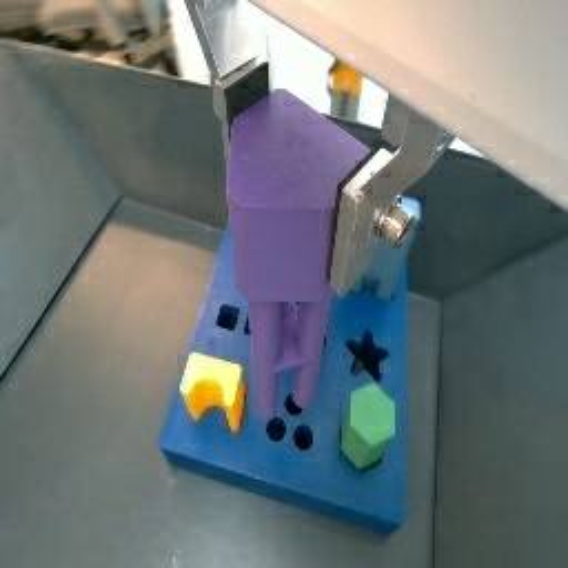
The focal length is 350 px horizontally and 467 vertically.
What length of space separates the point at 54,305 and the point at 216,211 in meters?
0.234

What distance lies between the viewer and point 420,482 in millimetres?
358

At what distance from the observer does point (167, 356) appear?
1.385 ft

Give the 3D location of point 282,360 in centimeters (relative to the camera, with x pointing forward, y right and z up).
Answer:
(20.1, 0.3, -3.3)

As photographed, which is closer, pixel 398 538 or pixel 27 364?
pixel 398 538

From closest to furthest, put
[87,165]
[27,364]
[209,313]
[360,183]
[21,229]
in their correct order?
[360,183] < [209,313] < [27,364] < [21,229] < [87,165]

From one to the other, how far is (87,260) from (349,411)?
0.399 m

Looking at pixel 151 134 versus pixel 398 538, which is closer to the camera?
pixel 398 538

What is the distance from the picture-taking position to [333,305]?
39.7 cm

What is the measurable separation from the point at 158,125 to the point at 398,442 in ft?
1.328

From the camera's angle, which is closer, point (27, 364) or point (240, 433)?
point (240, 433)

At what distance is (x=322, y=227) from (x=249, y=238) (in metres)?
0.027

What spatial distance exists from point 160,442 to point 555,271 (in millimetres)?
417

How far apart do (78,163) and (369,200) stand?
524 mm

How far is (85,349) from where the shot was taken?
42.6 cm

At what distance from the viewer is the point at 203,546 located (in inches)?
13.06

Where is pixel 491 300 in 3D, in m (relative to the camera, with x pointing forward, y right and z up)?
(0.398, 0.248, -0.015)

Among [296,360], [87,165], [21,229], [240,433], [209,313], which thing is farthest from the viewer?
[87,165]

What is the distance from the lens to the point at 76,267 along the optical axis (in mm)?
483

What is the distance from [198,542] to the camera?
0.333 meters

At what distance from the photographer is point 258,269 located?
0.139 metres

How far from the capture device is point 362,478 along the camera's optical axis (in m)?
0.313

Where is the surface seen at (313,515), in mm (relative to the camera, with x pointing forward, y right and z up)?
(344, 36, -174)
